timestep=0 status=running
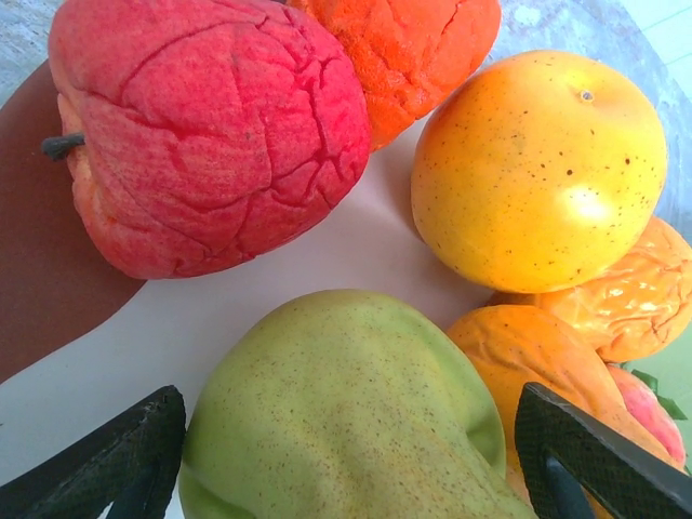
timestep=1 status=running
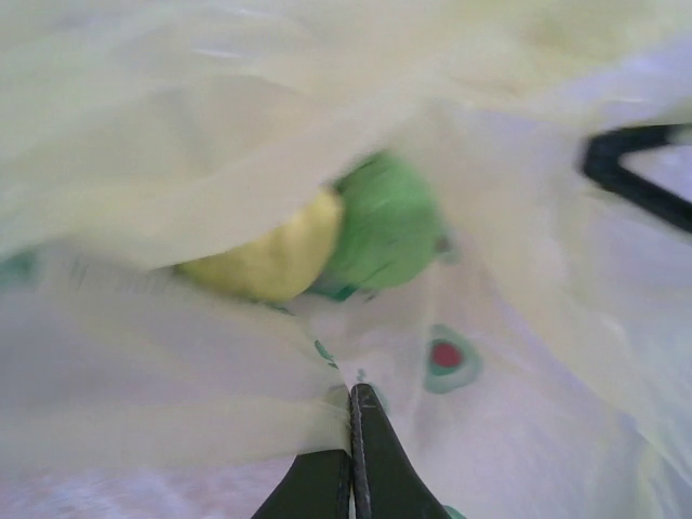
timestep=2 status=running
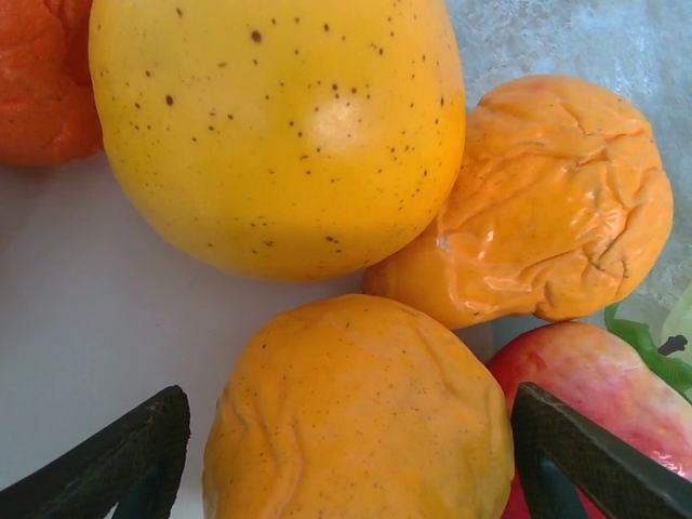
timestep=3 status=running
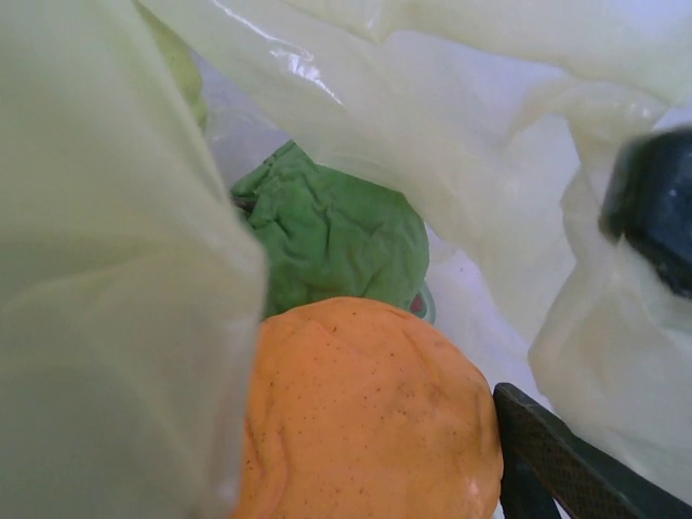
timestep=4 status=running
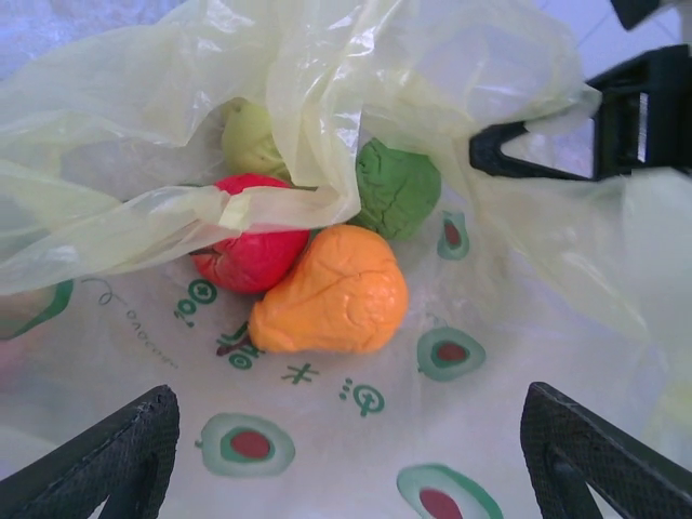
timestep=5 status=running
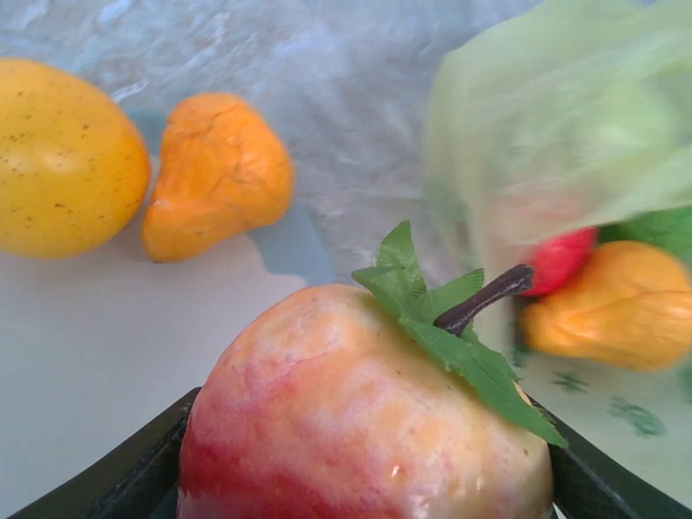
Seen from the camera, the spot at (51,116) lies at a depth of 15.1 cm.
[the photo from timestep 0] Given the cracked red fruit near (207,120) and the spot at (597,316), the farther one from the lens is the spot at (597,316).
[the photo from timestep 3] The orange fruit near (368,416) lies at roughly 8.1 cm from the camera.
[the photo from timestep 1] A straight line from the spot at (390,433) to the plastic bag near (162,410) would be 13.1 cm long.
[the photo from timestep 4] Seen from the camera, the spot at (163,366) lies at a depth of 21.4 cm.
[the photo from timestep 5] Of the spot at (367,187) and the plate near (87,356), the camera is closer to the plate near (87,356).
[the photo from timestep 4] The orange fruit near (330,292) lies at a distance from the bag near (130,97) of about 12.5 cm.
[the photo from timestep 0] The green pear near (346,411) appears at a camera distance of 6.9 cm.
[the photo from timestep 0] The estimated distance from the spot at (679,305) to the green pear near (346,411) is 15.8 cm.
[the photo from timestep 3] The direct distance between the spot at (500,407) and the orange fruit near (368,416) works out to 3.0 cm.
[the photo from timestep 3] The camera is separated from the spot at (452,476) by 7.8 cm.
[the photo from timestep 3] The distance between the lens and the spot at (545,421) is 7.3 cm.
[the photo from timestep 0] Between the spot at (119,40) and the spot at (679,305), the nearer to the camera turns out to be the spot at (119,40).
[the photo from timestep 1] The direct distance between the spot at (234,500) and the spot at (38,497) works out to 6.8 cm.
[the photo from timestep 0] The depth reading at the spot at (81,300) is 9.8 cm.
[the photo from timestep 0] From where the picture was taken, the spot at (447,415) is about 7.3 cm away.
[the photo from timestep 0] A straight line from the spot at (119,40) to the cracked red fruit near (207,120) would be 1.7 cm long.
